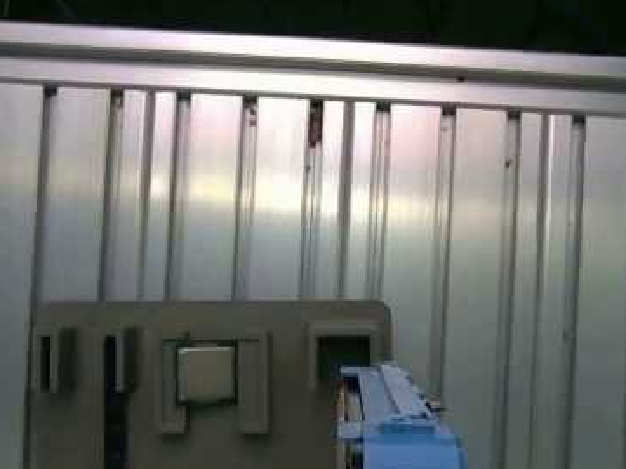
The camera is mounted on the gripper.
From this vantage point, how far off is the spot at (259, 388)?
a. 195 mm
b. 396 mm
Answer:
b
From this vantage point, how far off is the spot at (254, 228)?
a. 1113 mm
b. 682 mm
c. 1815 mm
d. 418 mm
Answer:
d
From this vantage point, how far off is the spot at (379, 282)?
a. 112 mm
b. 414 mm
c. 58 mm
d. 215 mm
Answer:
b
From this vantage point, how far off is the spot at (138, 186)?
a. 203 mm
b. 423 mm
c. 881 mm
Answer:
b
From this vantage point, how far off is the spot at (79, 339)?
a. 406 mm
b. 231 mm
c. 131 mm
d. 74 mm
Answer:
a
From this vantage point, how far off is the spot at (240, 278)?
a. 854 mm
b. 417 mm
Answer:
b
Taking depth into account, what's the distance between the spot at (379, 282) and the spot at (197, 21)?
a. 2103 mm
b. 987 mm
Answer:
b
